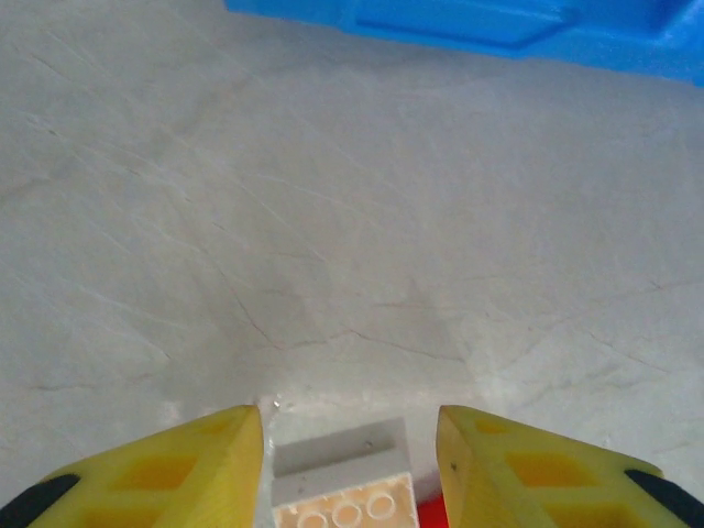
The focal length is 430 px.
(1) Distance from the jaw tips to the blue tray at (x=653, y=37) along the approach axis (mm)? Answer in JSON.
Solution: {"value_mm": 91}
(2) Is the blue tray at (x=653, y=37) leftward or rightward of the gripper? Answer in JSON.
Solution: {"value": "right"}
